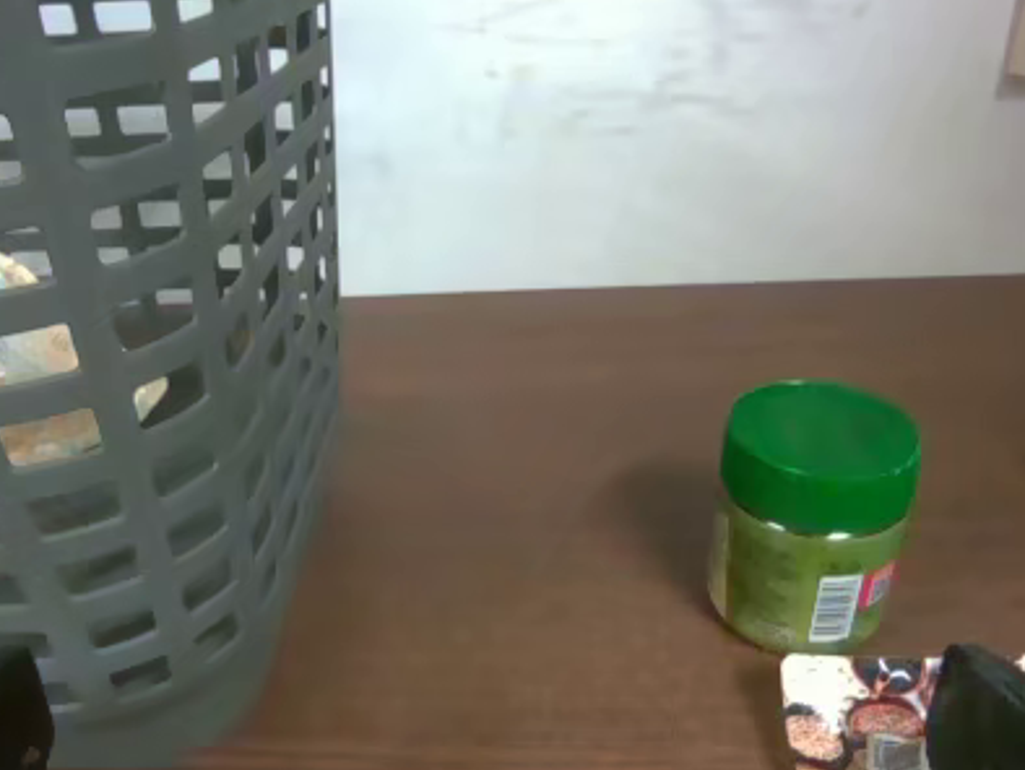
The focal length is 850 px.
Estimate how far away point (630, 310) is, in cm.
58.0
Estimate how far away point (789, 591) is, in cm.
29.2
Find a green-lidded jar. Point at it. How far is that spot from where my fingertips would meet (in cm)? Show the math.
Where the fingertips would meet: at (495, 689), depth ≈ 9.5 cm
Green-lidded jar: at (820, 461), depth ≈ 27.6 cm
Ahead = object depth - fingertip depth = 27.6 - 9.5 = 18.1 cm
Right of the fingertips ≈ 10.6 cm
Down from the fingertips ≈ -0.8 cm
Straight-line distance = √(ahead² + right² + down²) = √(18.1² + 10.6² + (-0.8)²) = 21.0 cm
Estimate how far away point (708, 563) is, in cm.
32.8
